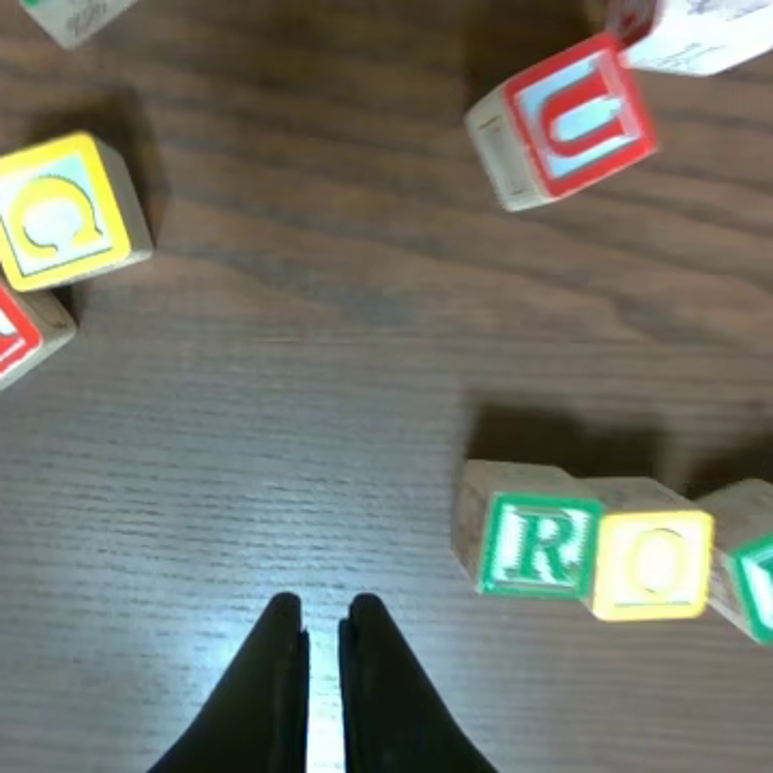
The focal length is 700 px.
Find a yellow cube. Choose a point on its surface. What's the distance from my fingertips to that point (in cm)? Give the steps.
Where the fingertips would meet: pixel (312, 633), depth ≈ 9.5 cm
Yellow cube: pixel (52, 190), depth ≈ 15.8 cm
Ahead = object depth − fingertip depth = 15.8 − 9.5 = 6.3 cm
Right of the fingertips ≈ -6.0 cm
Down from the fingertips ≈ -7.8 cm
Total distance = √(ahead² + right² + down²) = √(6.3² + (-6.0)² + (-7.8)²) = 11.7 cm
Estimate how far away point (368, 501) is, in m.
0.207
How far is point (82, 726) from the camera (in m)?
0.215
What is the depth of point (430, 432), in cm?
20.4
